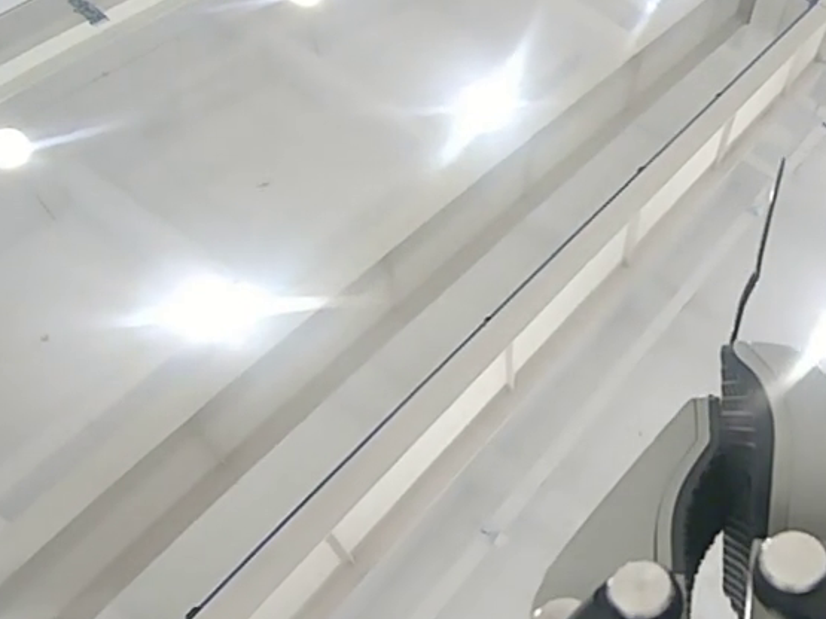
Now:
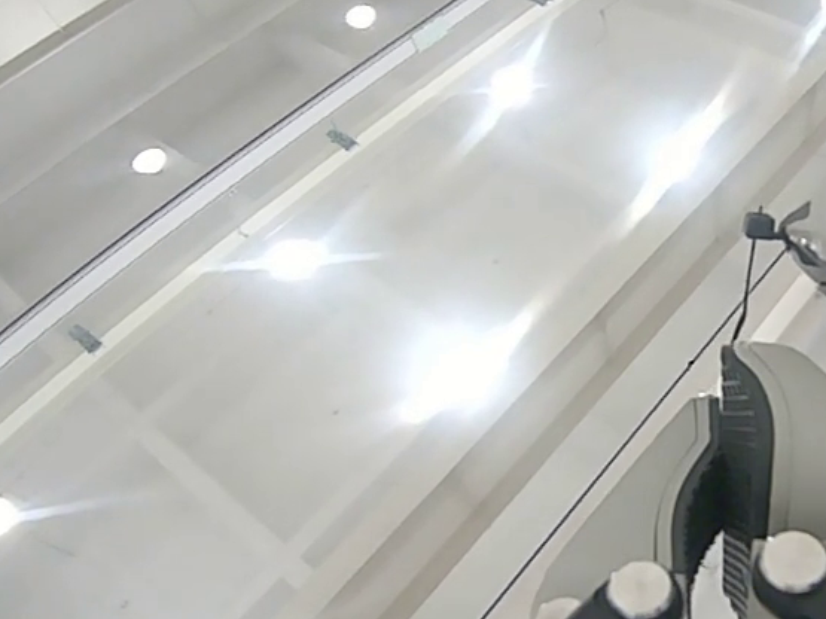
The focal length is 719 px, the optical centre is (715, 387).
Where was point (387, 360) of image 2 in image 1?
[128, 281]
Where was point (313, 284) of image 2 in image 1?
[28, 182]
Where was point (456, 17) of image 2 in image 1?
out of view
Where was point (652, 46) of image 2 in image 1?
out of view
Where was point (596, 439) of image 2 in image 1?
[377, 391]
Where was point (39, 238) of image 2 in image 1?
out of view
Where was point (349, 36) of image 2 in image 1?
out of view
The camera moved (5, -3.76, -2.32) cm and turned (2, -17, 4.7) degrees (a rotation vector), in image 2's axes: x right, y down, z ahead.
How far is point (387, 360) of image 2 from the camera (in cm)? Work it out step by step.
Match in image 1: (128, 281)
Lens distortion: too large to triangulate
Estimated depth ≈ 374.1 cm
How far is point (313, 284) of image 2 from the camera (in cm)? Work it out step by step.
Match in image 1: (28, 182)
Lens distortion: too large to triangulate
Estimated depth ≈ 384.3 cm
